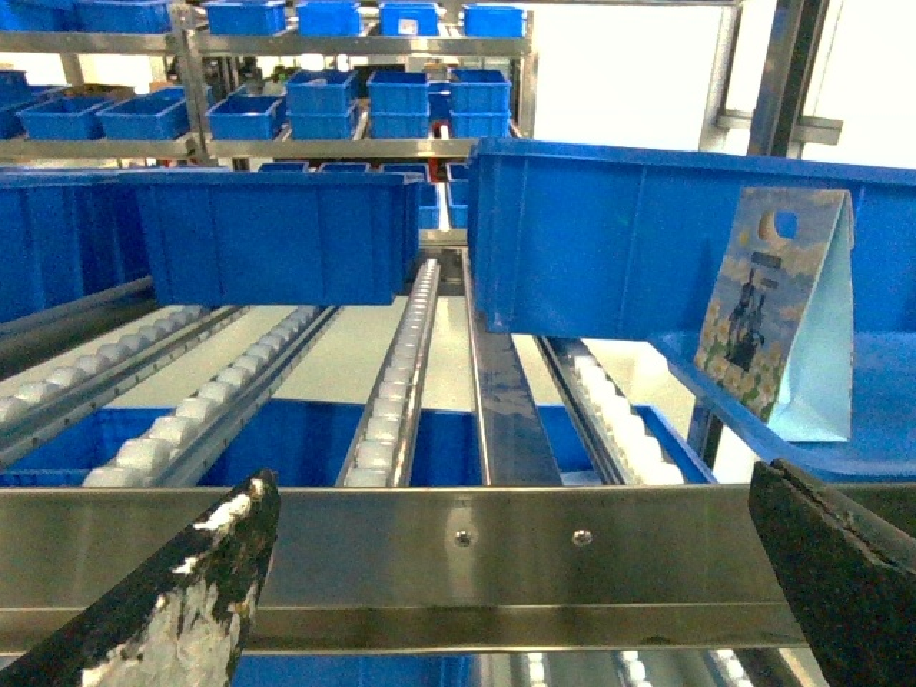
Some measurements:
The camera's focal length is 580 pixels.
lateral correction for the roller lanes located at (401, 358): left
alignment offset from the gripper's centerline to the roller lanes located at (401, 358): left 77 millimeters / down 209 millimeters
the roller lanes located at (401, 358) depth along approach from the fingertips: 389 millimeters
